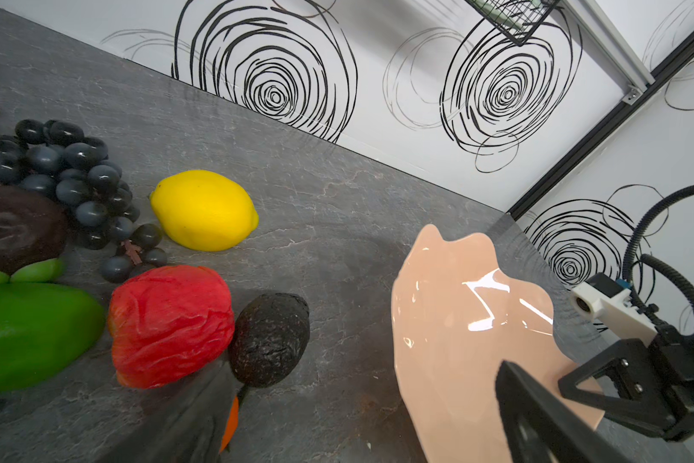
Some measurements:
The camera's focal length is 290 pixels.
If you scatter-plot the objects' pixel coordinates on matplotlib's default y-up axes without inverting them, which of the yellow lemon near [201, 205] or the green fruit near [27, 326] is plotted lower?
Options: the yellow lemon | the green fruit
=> the yellow lemon
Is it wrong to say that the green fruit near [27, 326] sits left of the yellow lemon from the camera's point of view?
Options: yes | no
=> no
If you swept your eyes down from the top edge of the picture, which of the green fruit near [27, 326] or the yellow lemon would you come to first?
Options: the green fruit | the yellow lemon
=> the yellow lemon
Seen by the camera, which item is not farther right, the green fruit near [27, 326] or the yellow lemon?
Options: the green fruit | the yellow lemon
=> the green fruit
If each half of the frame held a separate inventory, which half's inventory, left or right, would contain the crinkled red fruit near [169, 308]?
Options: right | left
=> left
